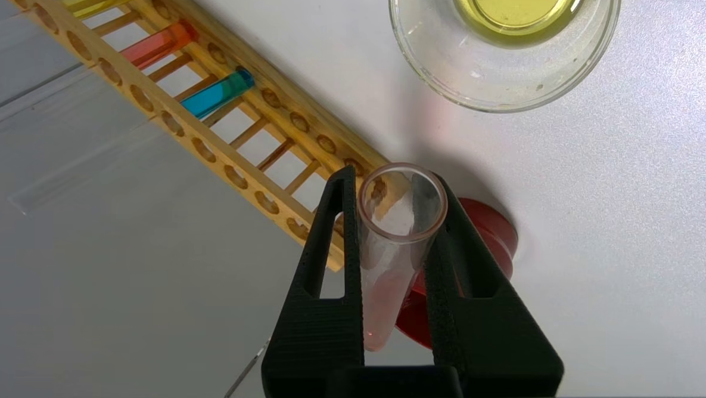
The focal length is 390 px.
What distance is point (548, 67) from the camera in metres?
0.18

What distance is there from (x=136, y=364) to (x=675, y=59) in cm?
45.9

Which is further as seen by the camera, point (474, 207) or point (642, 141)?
point (474, 207)

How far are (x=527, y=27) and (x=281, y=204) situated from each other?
6.89 inches

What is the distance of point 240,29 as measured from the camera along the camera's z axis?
0.955 feet

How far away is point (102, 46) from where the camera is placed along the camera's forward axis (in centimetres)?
25.7

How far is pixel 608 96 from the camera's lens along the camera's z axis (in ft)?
0.59

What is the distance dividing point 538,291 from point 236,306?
0.30m

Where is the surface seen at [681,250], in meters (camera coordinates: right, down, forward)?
(0.187, 0.029, 0.216)

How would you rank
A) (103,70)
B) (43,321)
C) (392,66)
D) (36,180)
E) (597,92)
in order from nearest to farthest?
(597,92), (392,66), (103,70), (43,321), (36,180)

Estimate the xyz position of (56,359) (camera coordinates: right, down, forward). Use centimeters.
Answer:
(-27.0, 14.6, 35.1)

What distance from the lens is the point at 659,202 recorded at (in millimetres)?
203

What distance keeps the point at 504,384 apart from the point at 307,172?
0.906 ft

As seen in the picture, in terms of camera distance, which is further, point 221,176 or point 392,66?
point 221,176

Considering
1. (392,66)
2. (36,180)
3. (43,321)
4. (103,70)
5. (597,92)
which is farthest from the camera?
(36,180)

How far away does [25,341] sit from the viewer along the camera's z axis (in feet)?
1.14

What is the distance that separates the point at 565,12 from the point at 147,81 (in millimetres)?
251

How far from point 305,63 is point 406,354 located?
36.1 centimetres

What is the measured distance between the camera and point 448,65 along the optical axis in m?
0.20

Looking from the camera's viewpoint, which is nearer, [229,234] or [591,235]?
[591,235]

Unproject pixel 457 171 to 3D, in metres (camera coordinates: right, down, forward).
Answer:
(0.074, -0.019, 0.270)

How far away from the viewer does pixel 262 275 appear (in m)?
0.45

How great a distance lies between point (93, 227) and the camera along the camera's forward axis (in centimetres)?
40.1
